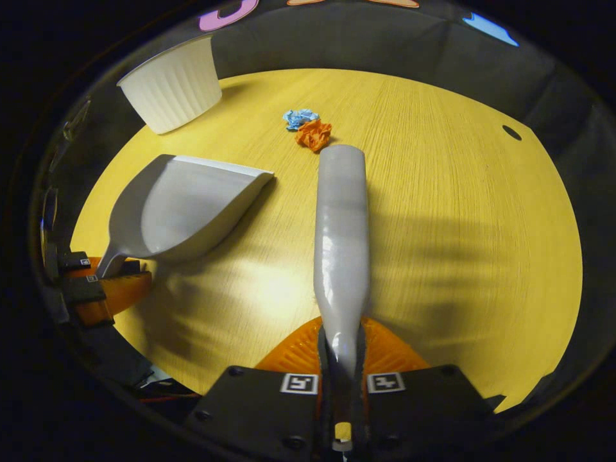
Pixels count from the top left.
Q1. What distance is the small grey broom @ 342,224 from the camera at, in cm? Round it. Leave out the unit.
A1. 12

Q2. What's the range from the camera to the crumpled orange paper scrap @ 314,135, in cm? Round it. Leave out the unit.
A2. 21

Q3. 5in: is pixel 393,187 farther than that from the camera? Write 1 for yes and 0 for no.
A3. 1

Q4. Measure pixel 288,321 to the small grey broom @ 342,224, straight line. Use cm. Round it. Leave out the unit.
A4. 10

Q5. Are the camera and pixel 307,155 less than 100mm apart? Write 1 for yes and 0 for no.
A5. 0

